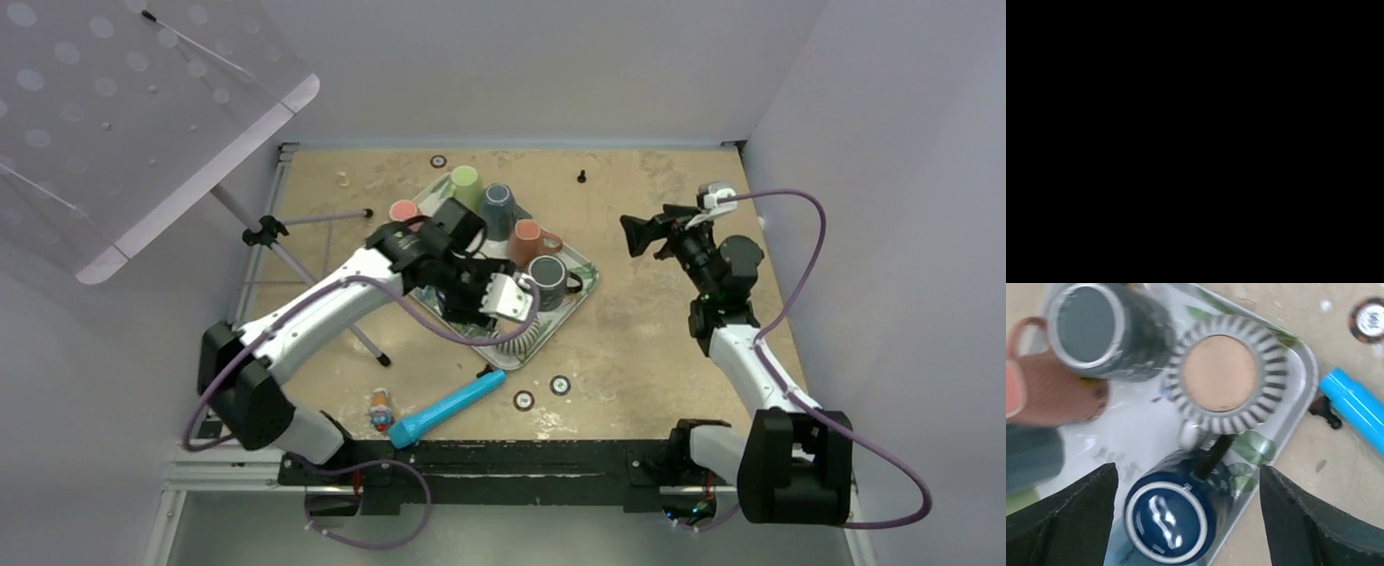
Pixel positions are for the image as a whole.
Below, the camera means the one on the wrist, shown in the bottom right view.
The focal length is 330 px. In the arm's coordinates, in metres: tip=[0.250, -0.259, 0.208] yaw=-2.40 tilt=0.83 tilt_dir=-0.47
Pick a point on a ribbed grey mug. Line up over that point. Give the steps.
Ribbed grey mug: pixel (1220, 373)
Spot straight below the gripper: (1263, 429)
Offset right in the picture ≈ -0.019 m
Offset up in the picture ≈ 0.051 m
Picture right, in the arm's axes = (cos(yaw), sin(yaw)) = (cos(-2.40), sin(-2.40)) = (-0.737, -0.675)
Picture up, in the arm's axes = (-sin(yaw), cos(yaw)) = (0.675, -0.737)
Move = offset right × picture right + offset up × picture up = -0.019 × (-0.737, -0.675) + 0.051 × (0.675, -0.737) = (0.048, -0.025) m
New position = tip + move = (0.250, -0.259) + (0.048, -0.025) = (0.298, -0.284) m
Length of the move = √(0.048² + (-0.025)²) = 0.054 m
Lined up to begin with (within 0.02 m)? 0.054 ≥ 0.02, so no
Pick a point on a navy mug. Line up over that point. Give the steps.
Navy mug: pixel (1171, 517)
Spot straight below the gripper: (1263, 429)
Offset right in the picture ≈ -0.057 m
Offset up in the picture ≈ -0.065 m
Picture right, in the arm's axes = (cos(yaw), sin(yaw)) = (cos(-2.40), sin(-2.40)) = (-0.737, -0.675)
Picture up, in the arm's axes = (-sin(yaw), cos(yaw)) = (0.675, -0.737)
Move = offset right × picture right + offset up × picture up = -0.057 × (-0.737, -0.675) + (-0.065) × (0.675, -0.737) = (-0.002, 0.086) m
New position = tip + move = (0.250, -0.259) + (-0.002, 0.086) = (0.248, -0.173) m
Length of the move = √((-0.002)² + 0.086²) = 0.086 m
Lined up to begin with (within 0.02 m)? 0.086 ≥ 0.02, so no
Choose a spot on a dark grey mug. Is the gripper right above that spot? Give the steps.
Dark grey mug: pixel (1099, 327)
Spot straight below the gripper: (1263, 429)
Offset right in the picture ≈ -0.117 m
Offset up in the picture ≈ 0.088 m
Picture right, in the arm's axes = (cos(yaw), sin(yaw)) = (cos(-2.40), sin(-2.40)) = (-0.737, -0.675)
Picture up, in the arm's axes = (-sin(yaw), cos(yaw)) = (0.675, -0.737)
Move = offset right × picture right + offset up × picture up = -0.117 × (-0.737, -0.675) + 0.088 × (0.675, -0.737) = (0.146, 0.014) m
New position = tip + move = (0.250, -0.259) + (0.146, 0.014) = (0.396, -0.245) m
Length of the move = √(0.146² + 0.014²) = 0.147 m
Lined up (within 0.02 m)? 0.147 ≥ 0.02, so no
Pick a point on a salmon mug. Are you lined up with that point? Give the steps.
Salmon mug: pixel (1041, 389)
Spot straight below the gripper: (1263, 429)
Offset right in the picture ≈ -0.178 m
Offset up in the picture ≈ 0.038 m
Picture right, in the arm's axes = (cos(yaw), sin(yaw)) = (cos(-2.40), sin(-2.40)) = (-0.737, -0.675)
Picture up, in the arm's axes = (-sin(yaw), cos(yaw)) = (0.675, -0.737)
Move = offset right × picture right + offset up × picture up = -0.178 × (-0.737, -0.675) + 0.038 × (0.675, -0.737) = (0.157, 0.092) m
New position = tip + move = (0.250, -0.259) + (0.157, 0.092) = (0.407, -0.167) m
Length of the move = √(0.157² + 0.092²) = 0.182 m
Lined up (within 0.02 m)? 0.182 ≥ 0.02, so no
